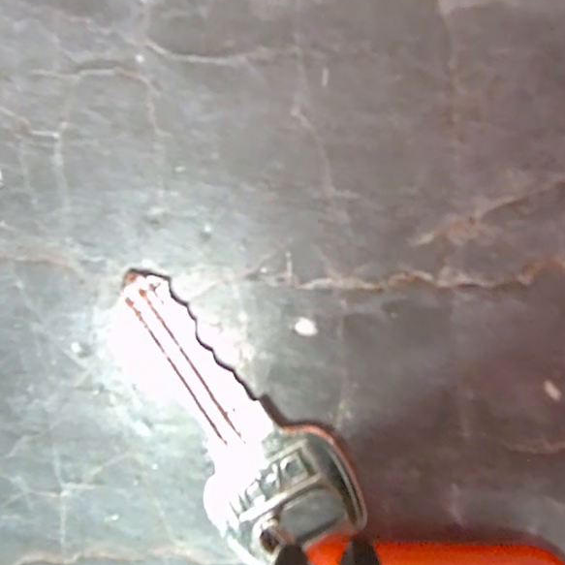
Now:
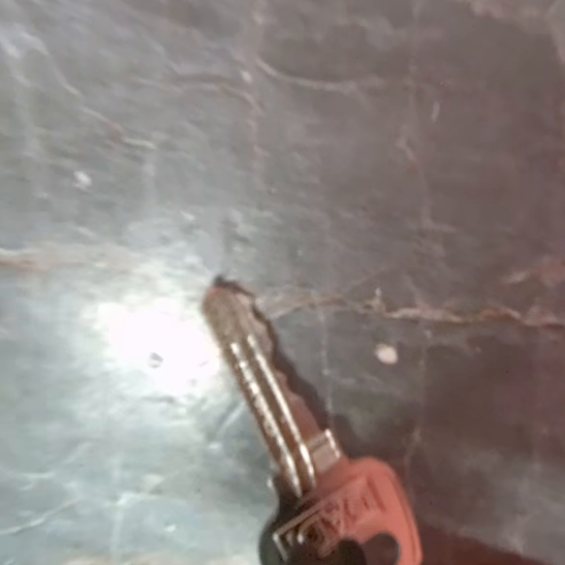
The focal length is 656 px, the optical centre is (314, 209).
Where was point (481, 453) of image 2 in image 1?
[409, 421]
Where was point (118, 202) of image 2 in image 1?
[32, 194]
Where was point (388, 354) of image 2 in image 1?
[305, 326]
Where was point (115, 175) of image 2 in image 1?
[26, 168]
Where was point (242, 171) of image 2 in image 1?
[145, 153]
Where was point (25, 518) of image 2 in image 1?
out of view
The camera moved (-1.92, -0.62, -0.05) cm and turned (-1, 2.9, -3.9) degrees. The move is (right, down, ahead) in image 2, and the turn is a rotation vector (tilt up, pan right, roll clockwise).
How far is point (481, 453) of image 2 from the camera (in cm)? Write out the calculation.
Same point in image 1: (409, 421)
Lens distortion: small, but non-square pixels can throw off triangulation
Depth ≈ 10.5 cm
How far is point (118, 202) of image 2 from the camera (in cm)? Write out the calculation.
Same point in image 1: (32, 194)
Lens distortion: small
Corrected for the turn = (32, 194) rotated by (1, -2.9, 3.9) degrees = (-6, 161)
Disparity in x = -6 - 118 = -124 px
Pixels from centre = -6 - 314 = -320 px
Depth = (focal length * move right - pixels from centre * move ahead) / disparity = (656 * (-1.92) - (-320) * (-0.05)) / (-124) = (-1259.52 - 16) / (-124) = -1275.52 / (-124) = 10.3 cm
